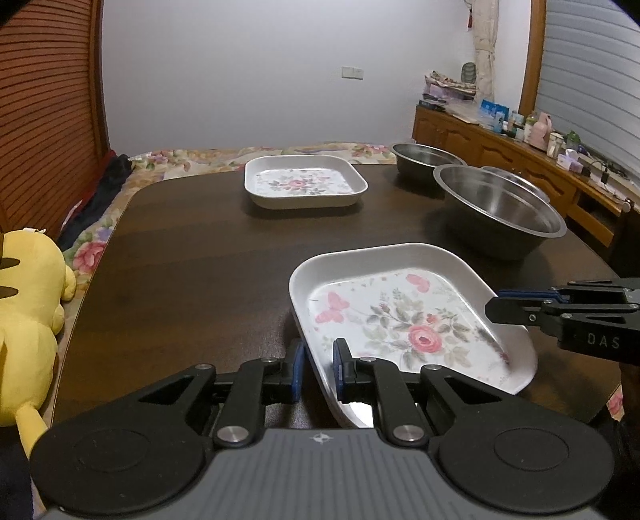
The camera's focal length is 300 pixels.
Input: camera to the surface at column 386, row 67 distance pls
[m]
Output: Roughly 1.739 meters
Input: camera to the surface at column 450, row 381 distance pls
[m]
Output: Roughly 0.085 meters
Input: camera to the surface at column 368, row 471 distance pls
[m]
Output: Roughly 0.047 meters
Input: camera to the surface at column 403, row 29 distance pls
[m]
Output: Roughly 1.545 meters
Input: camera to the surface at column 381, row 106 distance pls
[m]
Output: Roughly 1.941 meters
